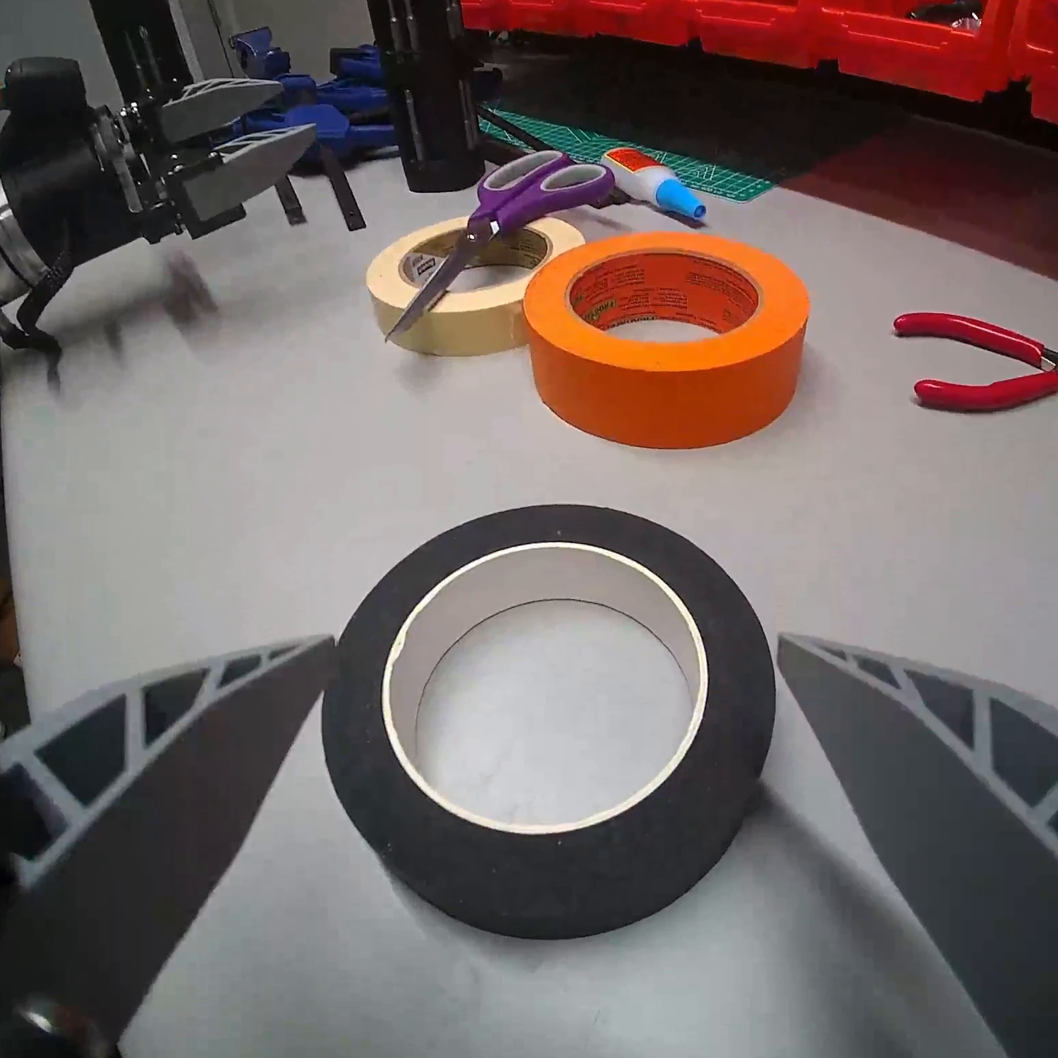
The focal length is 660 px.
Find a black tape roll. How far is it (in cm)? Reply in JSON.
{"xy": [589, 877], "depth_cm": 12.6}
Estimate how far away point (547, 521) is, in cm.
19.7
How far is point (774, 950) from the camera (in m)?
0.13
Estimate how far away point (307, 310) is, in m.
0.37
